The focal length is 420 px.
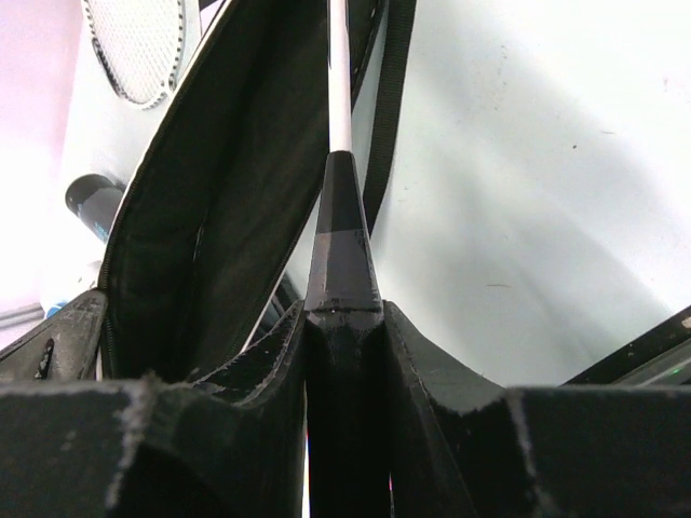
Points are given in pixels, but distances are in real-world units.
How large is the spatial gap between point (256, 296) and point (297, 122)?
13.4 cm

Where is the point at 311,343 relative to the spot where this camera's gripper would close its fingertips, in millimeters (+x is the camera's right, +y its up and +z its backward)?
(-9, -8, 32)

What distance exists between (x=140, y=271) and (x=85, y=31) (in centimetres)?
50.9

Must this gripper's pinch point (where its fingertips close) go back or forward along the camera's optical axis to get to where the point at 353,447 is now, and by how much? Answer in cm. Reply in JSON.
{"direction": "back", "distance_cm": 4.2}

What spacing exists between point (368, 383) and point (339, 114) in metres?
0.09

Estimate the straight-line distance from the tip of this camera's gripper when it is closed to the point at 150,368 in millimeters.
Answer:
178

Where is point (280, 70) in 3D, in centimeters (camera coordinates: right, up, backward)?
(-5.0, 13.9, -31.5)

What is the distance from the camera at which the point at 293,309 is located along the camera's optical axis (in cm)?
13.1

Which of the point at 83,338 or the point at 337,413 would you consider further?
the point at 83,338

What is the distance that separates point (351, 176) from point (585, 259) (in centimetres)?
20.6

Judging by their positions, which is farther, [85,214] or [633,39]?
[85,214]

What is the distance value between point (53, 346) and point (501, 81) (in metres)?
0.31

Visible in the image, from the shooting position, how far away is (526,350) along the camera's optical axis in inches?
11.97

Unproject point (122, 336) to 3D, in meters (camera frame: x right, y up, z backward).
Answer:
(-0.131, -0.047, -0.243)

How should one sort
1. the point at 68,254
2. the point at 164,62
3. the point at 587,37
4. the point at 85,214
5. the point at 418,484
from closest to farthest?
the point at 418,484
the point at 587,37
the point at 164,62
the point at 85,214
the point at 68,254

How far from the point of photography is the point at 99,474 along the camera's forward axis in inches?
1.14

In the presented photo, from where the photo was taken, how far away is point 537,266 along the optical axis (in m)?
0.29

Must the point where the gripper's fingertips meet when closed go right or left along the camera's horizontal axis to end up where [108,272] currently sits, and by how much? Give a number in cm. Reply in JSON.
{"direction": "left", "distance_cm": 13.6}

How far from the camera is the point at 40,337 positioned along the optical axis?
0.712 ft

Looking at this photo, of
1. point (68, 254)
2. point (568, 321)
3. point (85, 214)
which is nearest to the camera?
point (568, 321)

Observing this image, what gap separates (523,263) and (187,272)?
0.782 ft

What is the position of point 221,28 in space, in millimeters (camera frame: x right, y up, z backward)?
(-82, 150, -275)

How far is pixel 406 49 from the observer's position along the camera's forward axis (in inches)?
12.12

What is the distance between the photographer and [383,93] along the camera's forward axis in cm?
32.4

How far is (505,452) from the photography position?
37 mm

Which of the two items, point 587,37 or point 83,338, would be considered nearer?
point 83,338

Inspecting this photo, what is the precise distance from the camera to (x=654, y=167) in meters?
0.24
